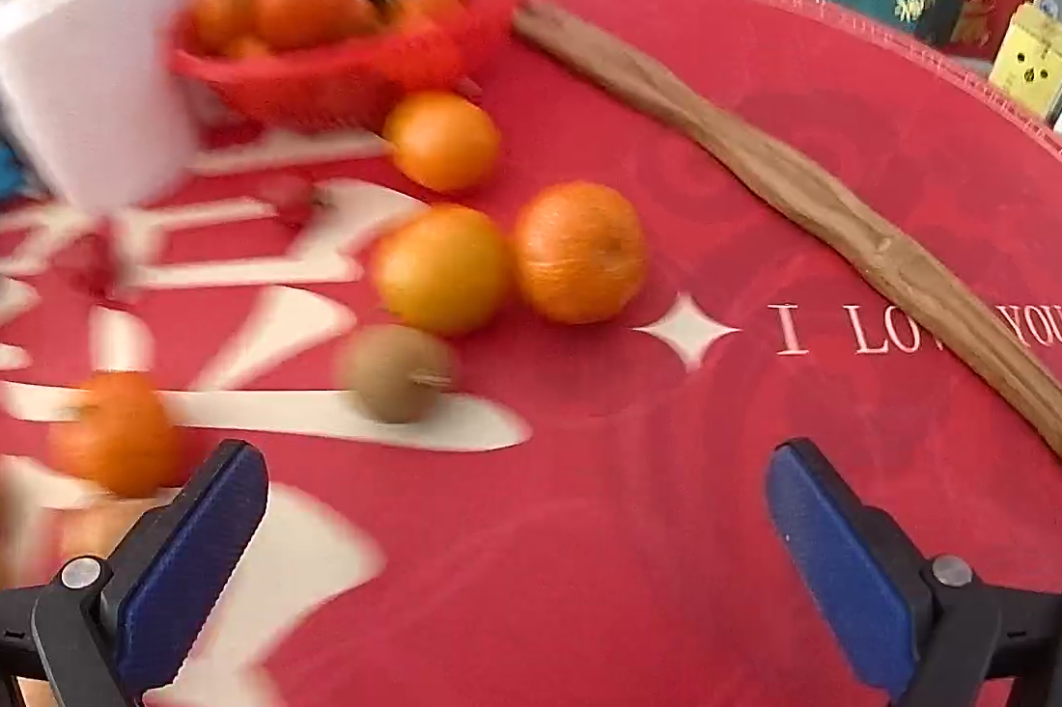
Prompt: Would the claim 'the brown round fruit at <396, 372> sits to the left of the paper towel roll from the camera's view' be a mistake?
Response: yes

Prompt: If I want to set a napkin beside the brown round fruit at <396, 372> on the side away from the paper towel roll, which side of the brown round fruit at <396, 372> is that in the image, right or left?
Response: right

